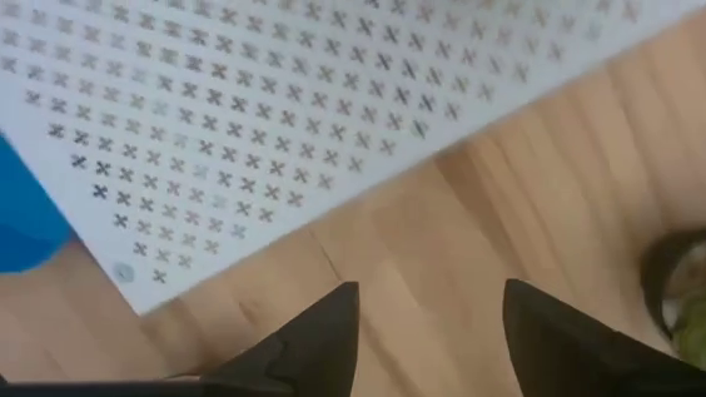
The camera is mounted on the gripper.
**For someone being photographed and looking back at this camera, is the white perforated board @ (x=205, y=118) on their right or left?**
Right

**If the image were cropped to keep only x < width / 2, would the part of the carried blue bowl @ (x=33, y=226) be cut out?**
No

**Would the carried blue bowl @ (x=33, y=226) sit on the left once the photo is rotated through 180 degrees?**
No

